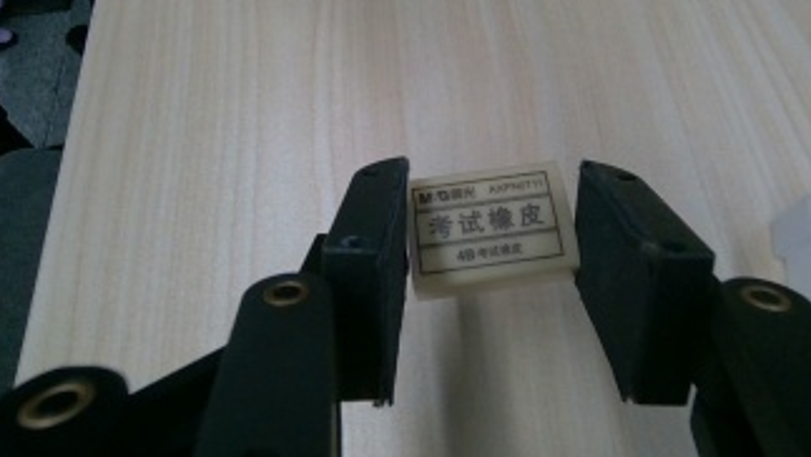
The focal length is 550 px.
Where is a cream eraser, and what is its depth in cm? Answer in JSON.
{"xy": [493, 232], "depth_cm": 8.9}
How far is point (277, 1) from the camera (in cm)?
18.9
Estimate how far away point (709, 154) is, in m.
0.158
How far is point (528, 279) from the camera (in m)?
0.089
